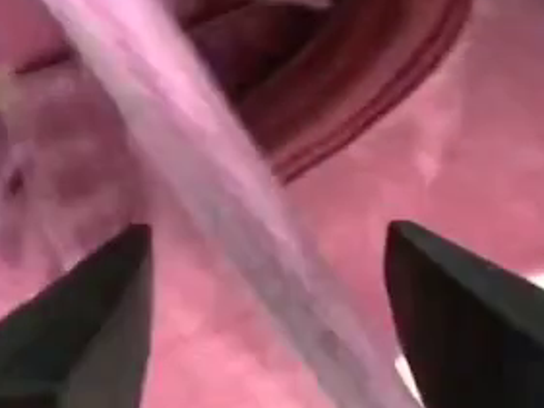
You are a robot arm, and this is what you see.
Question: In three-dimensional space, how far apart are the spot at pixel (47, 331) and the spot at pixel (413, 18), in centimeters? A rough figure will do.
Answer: approx 11 centimeters

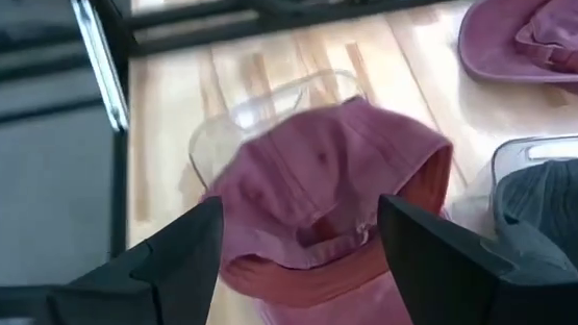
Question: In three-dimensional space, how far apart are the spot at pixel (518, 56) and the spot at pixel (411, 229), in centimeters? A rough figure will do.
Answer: approx 47 centimeters

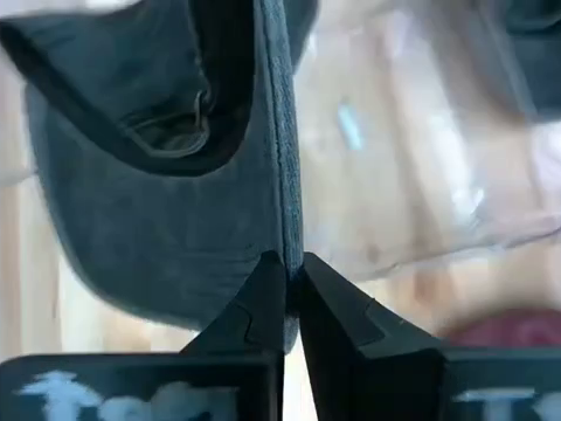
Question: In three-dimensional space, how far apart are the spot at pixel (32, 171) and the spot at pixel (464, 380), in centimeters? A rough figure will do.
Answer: approx 46 centimeters

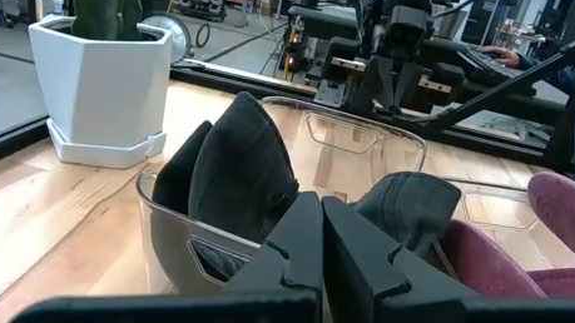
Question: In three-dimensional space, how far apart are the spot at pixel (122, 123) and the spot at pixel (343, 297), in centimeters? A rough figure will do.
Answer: approx 42 centimeters

